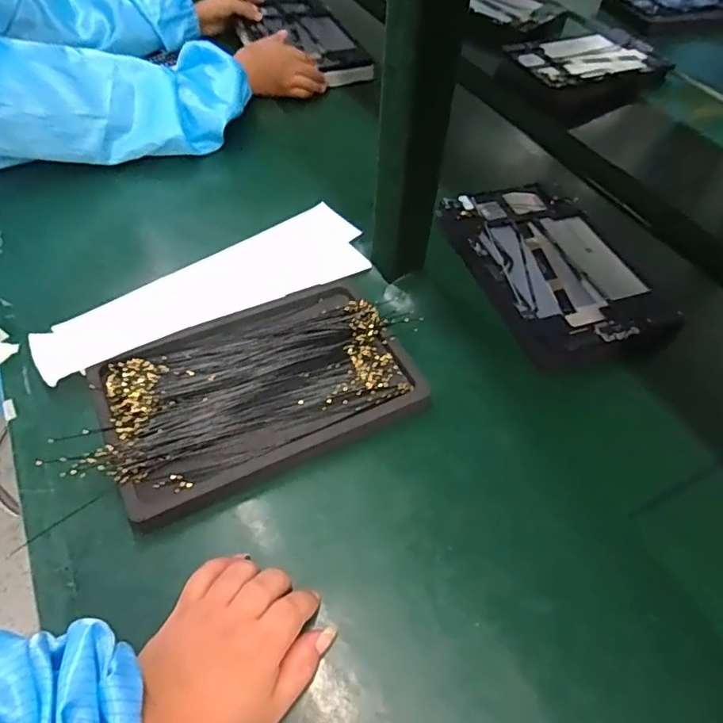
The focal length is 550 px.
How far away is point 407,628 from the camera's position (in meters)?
0.36

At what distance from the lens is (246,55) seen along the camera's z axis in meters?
0.73

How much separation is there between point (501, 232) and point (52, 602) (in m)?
0.52

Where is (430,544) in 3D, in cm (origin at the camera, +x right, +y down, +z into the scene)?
(5.0, 13.2, 39.4)

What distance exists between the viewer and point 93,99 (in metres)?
0.61

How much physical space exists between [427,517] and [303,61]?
659 millimetres

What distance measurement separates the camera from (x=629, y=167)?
60.40 inches

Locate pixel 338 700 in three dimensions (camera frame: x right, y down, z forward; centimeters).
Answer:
(-1.4, 20.8, 33.5)

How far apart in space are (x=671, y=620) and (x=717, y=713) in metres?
0.05

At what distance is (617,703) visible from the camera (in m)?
0.34

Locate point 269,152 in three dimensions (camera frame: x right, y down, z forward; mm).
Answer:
(-121, -276, 720)

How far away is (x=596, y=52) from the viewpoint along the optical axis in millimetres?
876

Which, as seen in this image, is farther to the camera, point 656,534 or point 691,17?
point 691,17

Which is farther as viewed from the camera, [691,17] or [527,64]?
[691,17]

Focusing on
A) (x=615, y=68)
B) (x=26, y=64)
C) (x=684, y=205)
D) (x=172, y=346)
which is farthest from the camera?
(x=684, y=205)

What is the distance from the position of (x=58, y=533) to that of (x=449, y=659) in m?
0.28

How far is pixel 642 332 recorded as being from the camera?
19.76 inches

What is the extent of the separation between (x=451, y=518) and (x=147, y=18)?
2.678ft

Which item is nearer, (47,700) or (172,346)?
(47,700)

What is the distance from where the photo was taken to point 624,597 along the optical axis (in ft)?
1.23

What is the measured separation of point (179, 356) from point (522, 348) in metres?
0.30

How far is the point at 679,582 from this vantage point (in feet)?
1.27

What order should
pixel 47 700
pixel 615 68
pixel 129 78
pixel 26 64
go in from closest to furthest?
pixel 47 700, pixel 26 64, pixel 129 78, pixel 615 68
